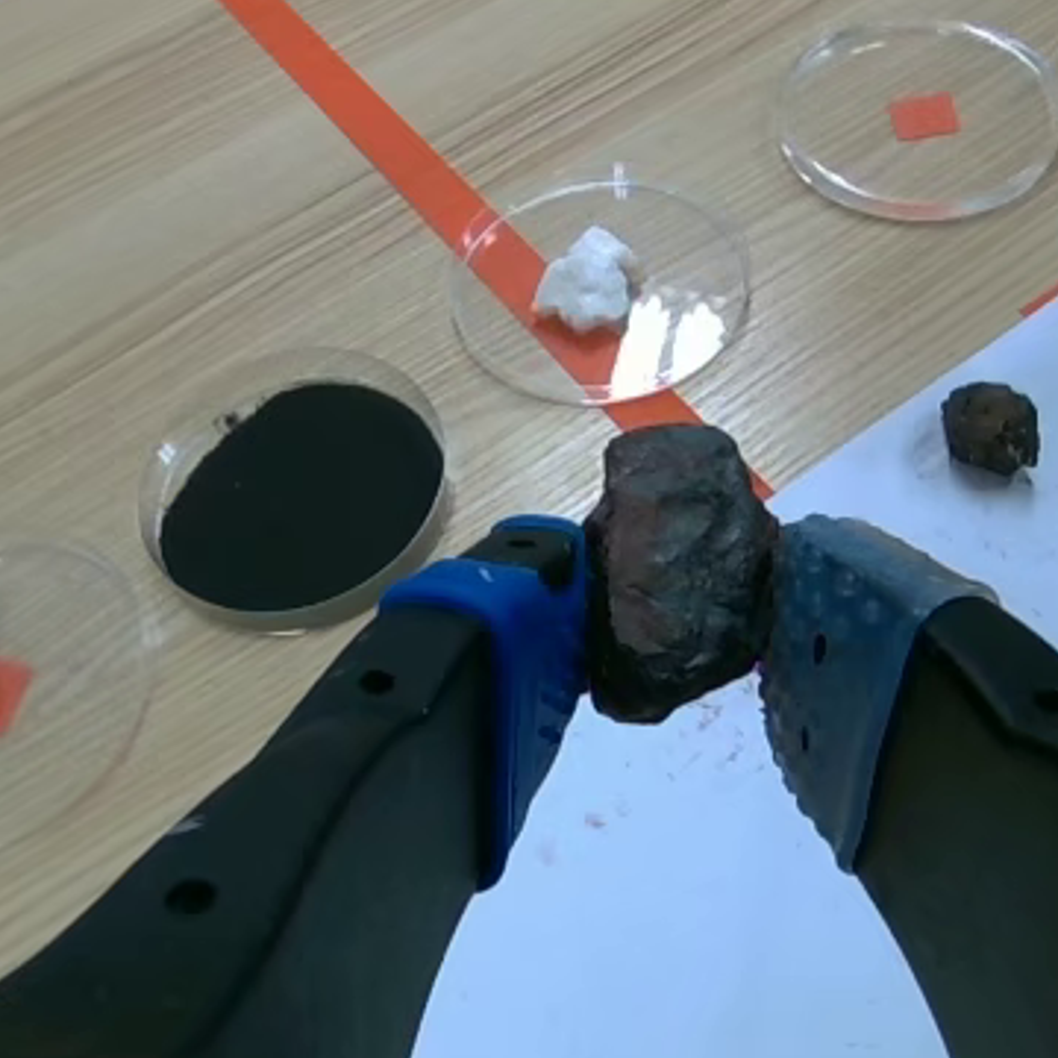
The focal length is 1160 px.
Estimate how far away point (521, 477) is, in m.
0.329
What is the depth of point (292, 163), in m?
0.405
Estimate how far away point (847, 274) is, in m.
0.354
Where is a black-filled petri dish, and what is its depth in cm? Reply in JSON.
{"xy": [292, 492], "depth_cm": 33.1}
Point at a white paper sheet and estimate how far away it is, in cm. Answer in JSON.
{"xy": [677, 1030], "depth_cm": 25.3}
